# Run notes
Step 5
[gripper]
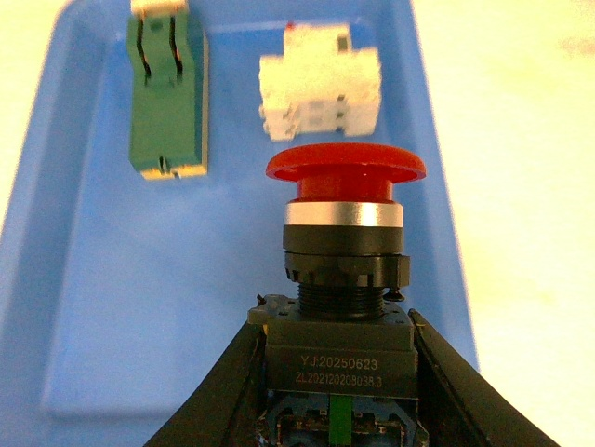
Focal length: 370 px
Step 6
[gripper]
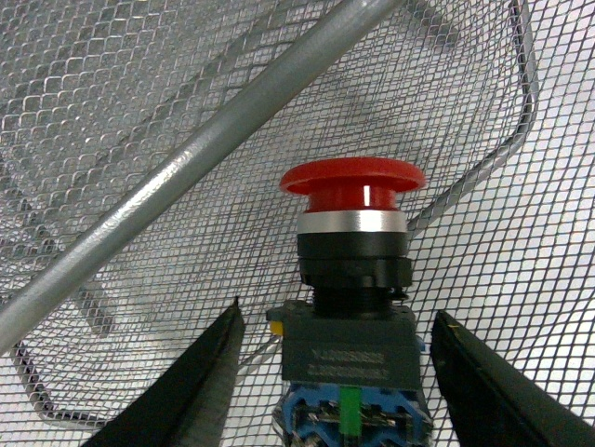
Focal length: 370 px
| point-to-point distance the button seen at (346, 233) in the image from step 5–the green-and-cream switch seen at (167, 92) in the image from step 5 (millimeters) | 208 |
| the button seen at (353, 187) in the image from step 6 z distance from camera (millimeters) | 94 |
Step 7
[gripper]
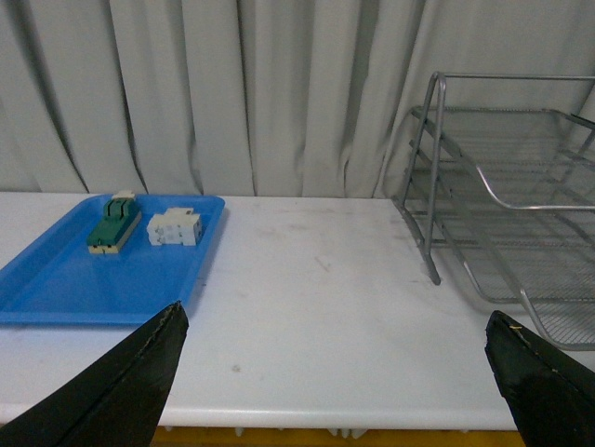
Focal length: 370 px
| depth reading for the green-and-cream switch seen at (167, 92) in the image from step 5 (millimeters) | 240 |
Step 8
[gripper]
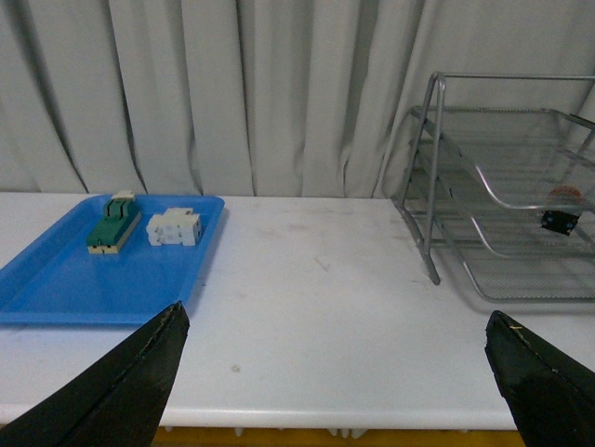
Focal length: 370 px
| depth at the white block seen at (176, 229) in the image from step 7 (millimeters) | 581 |
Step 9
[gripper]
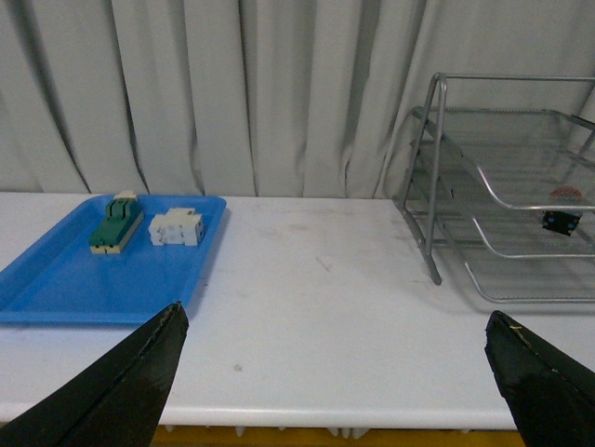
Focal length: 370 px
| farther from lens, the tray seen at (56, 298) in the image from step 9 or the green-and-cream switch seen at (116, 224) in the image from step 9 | green-and-cream switch |
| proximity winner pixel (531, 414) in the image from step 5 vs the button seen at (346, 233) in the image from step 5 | button seen at (346, 233) in the image from step 5 |
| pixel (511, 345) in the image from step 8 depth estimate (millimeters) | 88 |
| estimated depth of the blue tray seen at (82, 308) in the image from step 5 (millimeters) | 228 |
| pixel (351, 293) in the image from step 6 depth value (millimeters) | 92 |
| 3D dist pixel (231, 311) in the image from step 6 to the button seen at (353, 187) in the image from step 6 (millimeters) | 45 |
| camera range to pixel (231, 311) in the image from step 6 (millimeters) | 97 |
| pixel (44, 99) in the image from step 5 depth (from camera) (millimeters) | 243 |
